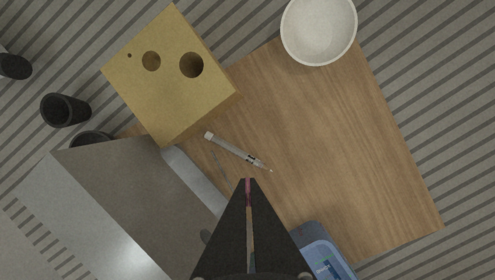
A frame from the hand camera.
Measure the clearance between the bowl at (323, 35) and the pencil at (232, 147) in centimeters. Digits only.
12.7
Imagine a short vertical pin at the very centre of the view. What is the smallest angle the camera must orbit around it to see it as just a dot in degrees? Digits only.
10
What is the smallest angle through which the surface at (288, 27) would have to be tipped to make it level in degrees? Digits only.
52
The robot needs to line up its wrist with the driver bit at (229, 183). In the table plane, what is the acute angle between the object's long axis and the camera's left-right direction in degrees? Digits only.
63
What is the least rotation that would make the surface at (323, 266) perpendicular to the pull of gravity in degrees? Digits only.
0
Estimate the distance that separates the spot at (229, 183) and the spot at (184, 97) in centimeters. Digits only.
13.5
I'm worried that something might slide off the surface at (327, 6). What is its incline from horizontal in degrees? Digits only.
49
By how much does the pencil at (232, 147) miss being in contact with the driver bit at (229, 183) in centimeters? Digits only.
1.2
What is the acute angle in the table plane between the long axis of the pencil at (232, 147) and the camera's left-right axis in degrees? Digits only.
29
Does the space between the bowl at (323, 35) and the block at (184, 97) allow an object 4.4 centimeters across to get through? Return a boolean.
True
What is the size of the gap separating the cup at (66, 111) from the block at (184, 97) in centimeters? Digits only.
8.5
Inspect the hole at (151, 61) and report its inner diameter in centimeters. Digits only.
1.9
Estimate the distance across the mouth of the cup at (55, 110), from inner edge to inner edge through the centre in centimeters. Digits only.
3.7
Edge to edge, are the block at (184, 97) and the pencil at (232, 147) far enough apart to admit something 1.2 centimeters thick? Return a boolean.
False
